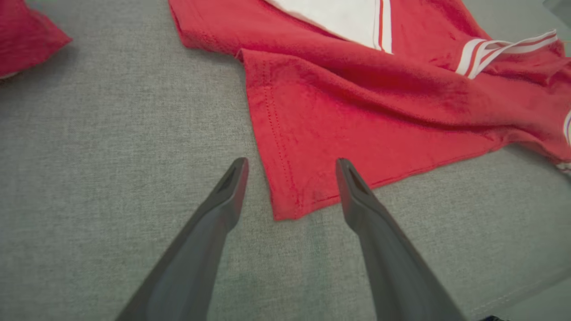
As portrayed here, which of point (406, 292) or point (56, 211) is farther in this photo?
point (56, 211)

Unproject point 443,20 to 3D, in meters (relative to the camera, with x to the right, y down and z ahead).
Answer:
(0.159, -0.135, 0.212)

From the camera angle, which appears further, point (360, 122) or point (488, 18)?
point (488, 18)

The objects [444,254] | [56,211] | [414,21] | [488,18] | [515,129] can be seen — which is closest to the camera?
[56,211]

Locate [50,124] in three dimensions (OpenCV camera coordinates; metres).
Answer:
(-0.141, -0.018, 0.123)

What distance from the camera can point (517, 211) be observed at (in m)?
0.166

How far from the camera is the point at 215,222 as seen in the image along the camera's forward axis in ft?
0.240

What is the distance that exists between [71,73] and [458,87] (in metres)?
0.270

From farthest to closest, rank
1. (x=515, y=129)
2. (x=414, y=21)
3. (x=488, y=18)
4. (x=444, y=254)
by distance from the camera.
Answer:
(x=488, y=18) > (x=414, y=21) > (x=515, y=129) > (x=444, y=254)

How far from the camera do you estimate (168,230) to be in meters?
0.118

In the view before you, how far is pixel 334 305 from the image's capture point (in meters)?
0.123

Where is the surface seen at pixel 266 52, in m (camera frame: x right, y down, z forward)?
(-0.013, -0.066, 0.142)

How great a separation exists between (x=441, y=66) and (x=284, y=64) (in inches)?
5.12

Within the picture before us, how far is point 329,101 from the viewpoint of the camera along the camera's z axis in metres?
0.158

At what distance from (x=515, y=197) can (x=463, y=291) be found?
3.65 inches

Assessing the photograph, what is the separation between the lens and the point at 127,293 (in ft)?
0.348

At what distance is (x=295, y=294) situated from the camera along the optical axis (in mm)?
121

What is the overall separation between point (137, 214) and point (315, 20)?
0.633 ft

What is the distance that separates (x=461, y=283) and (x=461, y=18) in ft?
0.808

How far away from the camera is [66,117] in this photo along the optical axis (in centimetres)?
12.7

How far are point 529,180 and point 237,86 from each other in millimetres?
254

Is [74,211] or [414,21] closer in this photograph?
[74,211]

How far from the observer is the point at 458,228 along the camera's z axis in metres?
0.151
